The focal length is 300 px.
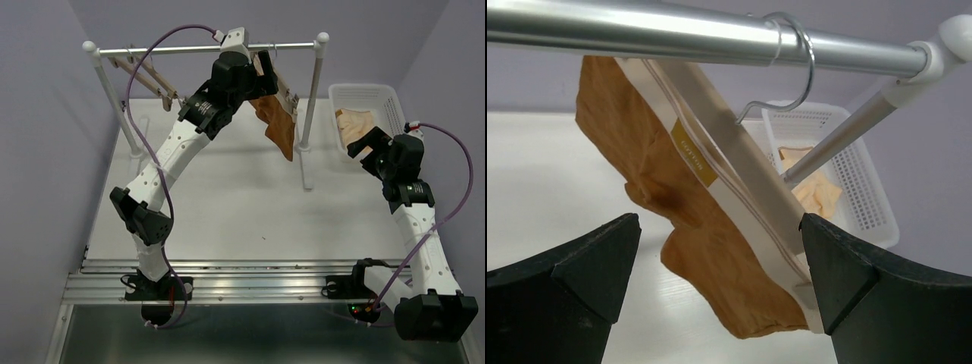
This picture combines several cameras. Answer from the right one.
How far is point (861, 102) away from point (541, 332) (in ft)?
2.71

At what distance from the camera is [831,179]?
75.4cm

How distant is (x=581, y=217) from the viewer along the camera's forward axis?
0.49 m

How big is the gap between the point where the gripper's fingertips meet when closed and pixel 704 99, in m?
0.08

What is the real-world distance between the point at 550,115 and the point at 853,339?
1.985ft

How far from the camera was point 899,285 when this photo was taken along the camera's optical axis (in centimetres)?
6.4

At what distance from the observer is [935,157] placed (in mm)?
618

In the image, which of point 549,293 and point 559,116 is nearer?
point 549,293

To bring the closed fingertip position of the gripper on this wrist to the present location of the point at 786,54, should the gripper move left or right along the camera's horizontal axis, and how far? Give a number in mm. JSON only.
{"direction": "right", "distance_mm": 30}

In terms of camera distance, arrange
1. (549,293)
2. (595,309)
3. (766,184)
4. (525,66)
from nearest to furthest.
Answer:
1. (549,293)
2. (595,309)
3. (766,184)
4. (525,66)

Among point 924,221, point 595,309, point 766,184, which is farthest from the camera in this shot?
point 924,221

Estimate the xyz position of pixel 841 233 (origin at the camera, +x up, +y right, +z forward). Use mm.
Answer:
(-18, 41, 110)

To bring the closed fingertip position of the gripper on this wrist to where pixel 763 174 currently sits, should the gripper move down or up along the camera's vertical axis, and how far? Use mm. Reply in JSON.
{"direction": "up", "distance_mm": 24}

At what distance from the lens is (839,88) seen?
710 mm

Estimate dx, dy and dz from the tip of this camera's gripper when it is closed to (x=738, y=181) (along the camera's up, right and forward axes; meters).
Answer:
(0.020, 0.010, 0.037)

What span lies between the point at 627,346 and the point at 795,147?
0.53 metres

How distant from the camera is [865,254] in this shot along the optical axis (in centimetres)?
9.0

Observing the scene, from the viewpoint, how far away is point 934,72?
18.8 centimetres

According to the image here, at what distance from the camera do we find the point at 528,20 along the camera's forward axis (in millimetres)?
87

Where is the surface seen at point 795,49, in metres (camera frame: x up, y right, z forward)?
(0.060, 0.028, 0.130)

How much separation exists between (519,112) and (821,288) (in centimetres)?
59.6

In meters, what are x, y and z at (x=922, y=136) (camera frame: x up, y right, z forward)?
(0.107, 0.416, 0.638)

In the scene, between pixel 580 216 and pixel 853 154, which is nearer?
pixel 580 216

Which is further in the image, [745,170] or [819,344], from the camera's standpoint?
[819,344]

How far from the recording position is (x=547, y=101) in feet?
1.70

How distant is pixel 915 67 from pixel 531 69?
50.9 cm

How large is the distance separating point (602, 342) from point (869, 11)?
0.60 metres
